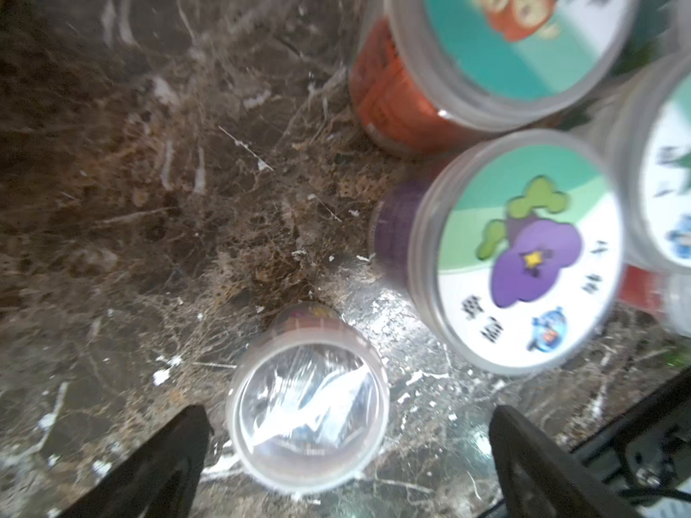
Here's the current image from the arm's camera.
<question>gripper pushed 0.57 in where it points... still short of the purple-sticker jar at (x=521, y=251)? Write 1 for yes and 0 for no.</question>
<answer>1</answer>
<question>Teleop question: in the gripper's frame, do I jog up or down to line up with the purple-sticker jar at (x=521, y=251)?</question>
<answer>Shift up.</answer>
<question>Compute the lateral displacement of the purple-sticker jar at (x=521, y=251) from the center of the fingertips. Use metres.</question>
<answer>Something like 0.061 m to the right.</answer>
